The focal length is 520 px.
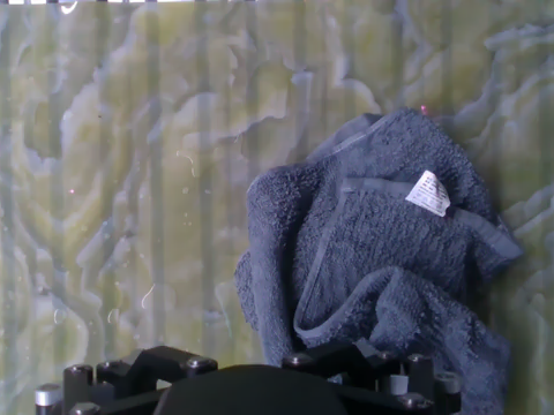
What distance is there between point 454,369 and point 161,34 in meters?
0.340

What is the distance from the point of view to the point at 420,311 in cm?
34.9

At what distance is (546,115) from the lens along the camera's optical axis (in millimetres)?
438

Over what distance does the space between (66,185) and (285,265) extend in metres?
0.192

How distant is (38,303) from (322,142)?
0.263 m

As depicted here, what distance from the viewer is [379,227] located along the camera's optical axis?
379 mm

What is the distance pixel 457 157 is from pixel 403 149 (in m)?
0.040

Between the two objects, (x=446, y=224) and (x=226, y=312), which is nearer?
(x=446, y=224)

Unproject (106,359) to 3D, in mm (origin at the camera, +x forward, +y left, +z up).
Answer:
(419, 137, -122)

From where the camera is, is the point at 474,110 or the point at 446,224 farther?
the point at 474,110

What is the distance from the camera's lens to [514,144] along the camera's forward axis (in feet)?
1.432

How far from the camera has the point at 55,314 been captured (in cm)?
41.6

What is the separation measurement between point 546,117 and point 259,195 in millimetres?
250

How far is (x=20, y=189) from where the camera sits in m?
0.414

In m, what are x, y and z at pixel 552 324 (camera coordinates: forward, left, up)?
(0.440, -0.226, -0.096)

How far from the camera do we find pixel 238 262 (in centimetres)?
42.4

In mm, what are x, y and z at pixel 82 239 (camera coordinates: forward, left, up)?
(417, 157, -26)

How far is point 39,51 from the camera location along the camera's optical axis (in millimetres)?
413

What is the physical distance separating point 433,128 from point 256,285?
0.571ft

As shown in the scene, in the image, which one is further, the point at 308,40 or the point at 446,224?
the point at 308,40

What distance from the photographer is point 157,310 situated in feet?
1.381
